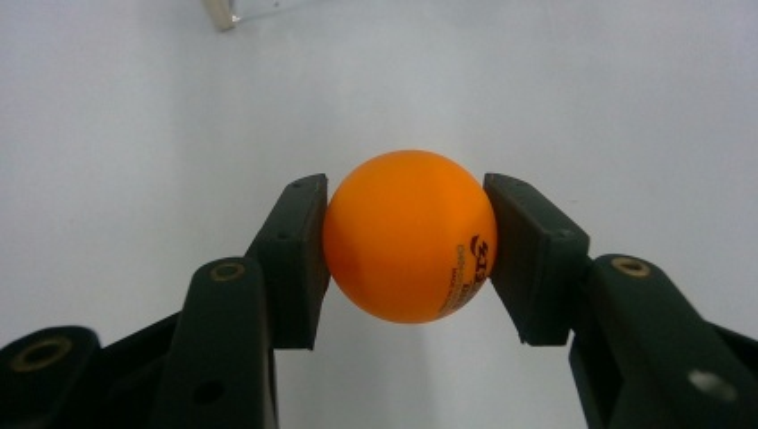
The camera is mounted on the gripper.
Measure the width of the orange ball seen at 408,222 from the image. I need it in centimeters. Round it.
4 cm
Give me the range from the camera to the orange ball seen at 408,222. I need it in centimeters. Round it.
9 cm
